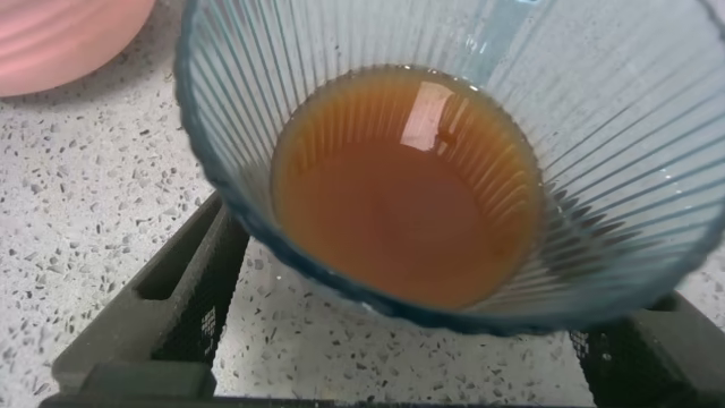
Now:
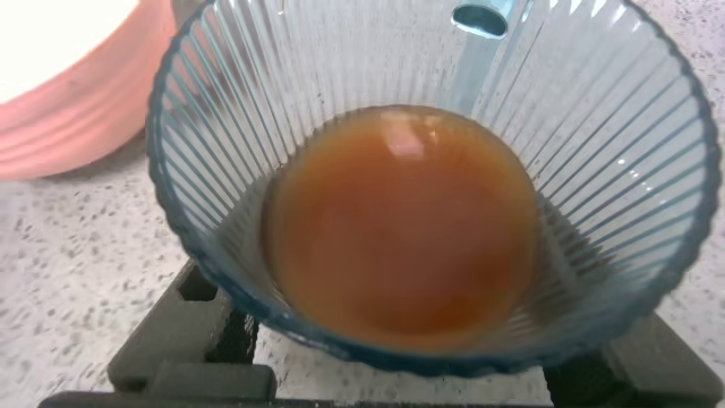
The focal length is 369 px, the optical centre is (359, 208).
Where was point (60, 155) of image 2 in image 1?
[19, 71]
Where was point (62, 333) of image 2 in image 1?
[25, 275]
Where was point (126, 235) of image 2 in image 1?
[99, 172]
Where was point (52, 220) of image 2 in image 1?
[12, 150]
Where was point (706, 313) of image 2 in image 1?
[700, 294]
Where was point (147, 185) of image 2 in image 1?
[127, 118]
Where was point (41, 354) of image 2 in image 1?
[2, 295]
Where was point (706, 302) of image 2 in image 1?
[701, 284]
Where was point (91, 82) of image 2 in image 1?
out of view
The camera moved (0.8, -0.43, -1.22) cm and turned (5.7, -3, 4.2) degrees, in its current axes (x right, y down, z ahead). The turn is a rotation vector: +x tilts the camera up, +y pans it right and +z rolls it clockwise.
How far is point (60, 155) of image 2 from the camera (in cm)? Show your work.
In image 1: (19, 71)
Lens distortion: small
Without the rotation = (19, 71) rotated by (-5.7, 3, -4.2) degrees = (54, 139)
Parallax in y = 139 - 155 = -16 px
Pixels from centre = 139 - 208 = -69 px
Depth = (focal length × move down - pixels from centre × move ahead) / parallax = (369 × (-0.43) - (-69) × (-1.22)) / (-16) = (-158.67 - 84.18) / (-16) = -242.85 / (-16) = 15.2 cm
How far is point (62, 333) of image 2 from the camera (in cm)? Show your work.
In image 1: (25, 275)
Lens distortion: small
Without the rotation = (25, 275) rotated by (-5.7, 3, -4.2) degrees = (57, 333)
Parallax in x = 57 - 62 = -5 px, too small to triangulate
Depth ≈ 15.3 cm
